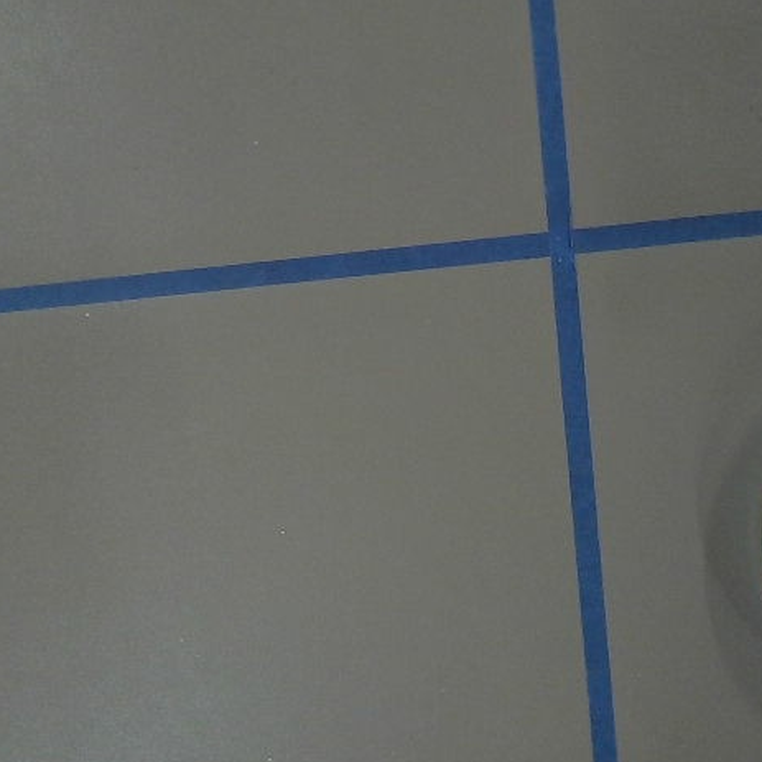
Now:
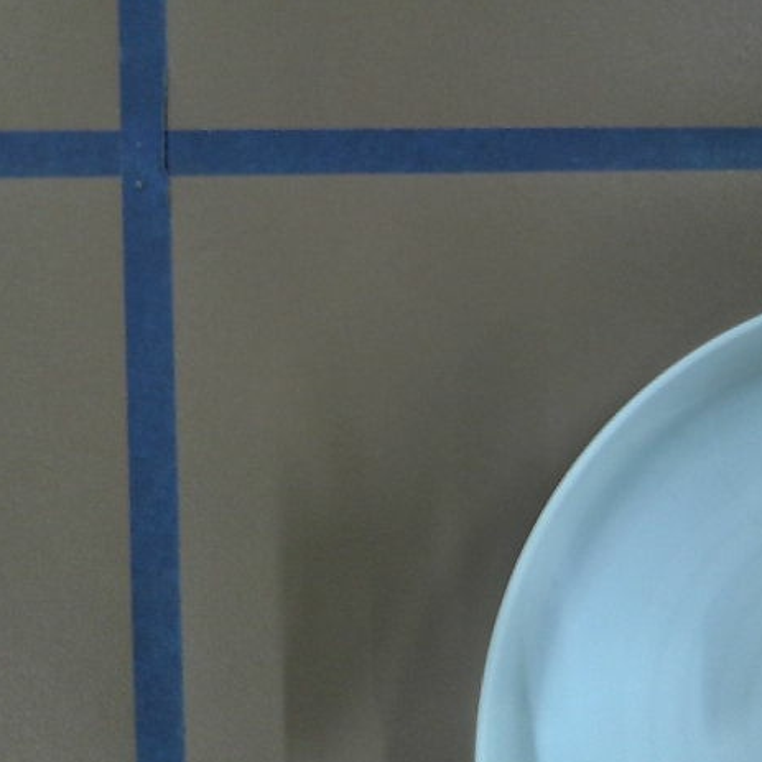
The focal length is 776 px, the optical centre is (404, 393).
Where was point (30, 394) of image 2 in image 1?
[509, 380]
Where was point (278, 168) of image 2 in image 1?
[636, 246]
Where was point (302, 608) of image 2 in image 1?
[661, 488]
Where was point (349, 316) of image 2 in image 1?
[680, 326]
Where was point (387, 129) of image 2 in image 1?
[698, 217]
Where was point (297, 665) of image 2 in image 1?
[660, 519]
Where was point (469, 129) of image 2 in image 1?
[746, 212]
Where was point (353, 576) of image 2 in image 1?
[688, 471]
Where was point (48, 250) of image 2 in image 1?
[513, 302]
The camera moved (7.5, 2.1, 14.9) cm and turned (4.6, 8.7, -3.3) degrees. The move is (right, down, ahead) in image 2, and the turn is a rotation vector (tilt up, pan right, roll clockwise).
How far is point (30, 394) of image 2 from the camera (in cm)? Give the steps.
In image 1: (509, 380)
Lens distortion: small
With the camera's turn undone = (509, 380) rotated by (-4.6, -8.7, 3.3) degrees = (389, 445)
Parallax in x = 389 - 30 = 359 px
Pixels from centre = 389 - 404 = -15 px
Depth = (focal length * move right - pixels from centre * move ahead) / parallax = (776 * 7.5 - (-15) * 14.9) / 359 = (5820 - (-223.5)) / 359 = 6043.5 / 359 = 16.8 cm
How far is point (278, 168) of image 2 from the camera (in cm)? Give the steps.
In image 1: (636, 246)
Lens distortion: small
With the camera's turn undone = (636, 246) rotated by (-4.6, -8.7, 3.3) degrees = (516, 323)
Parallax in x = 516 - 278 = 238 px
Pixels from centre = 516 - 404 = 112 px
Depth = (focal length * move right - pixels from centre * move ahead) / parallax = (776 * 7.5 - 112 * 14.9) / 238 = (5820 - 1668.8) / 238 = 4151.2 / 238 = 17.4 cm
